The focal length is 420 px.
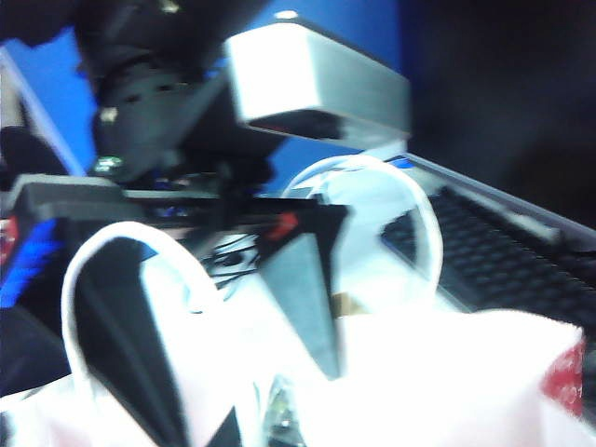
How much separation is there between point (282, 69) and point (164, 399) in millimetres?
100

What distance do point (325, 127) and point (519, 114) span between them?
34.1 centimetres

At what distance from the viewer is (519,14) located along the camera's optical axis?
0.35 m

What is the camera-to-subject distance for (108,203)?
124 millimetres

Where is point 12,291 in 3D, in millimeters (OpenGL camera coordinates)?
(-92, -22, -135)

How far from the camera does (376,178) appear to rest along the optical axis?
772 millimetres

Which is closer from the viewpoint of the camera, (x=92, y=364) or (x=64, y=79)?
(x=92, y=364)

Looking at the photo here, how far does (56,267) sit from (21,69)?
520 mm

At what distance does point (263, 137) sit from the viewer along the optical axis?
0.557ft

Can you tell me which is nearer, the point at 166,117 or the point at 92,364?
the point at 92,364

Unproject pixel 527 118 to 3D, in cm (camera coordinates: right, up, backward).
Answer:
(20.6, 9.5, -39.2)

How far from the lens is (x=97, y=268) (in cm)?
12.2

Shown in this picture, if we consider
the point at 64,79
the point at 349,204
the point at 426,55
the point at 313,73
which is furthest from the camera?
the point at 349,204

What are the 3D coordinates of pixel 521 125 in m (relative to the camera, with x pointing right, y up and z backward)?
(0.205, 0.091, -0.400)

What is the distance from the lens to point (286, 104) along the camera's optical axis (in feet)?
0.35

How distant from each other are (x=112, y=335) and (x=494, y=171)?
42.9 centimetres

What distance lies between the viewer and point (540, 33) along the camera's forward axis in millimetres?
343

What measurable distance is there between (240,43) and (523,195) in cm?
41.0

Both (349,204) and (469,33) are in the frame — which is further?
(349,204)

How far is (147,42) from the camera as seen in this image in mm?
181

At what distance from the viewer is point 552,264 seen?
0.50 m

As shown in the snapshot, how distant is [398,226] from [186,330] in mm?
338

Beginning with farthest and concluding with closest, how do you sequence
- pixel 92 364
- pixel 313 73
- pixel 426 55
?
1. pixel 426 55
2. pixel 92 364
3. pixel 313 73
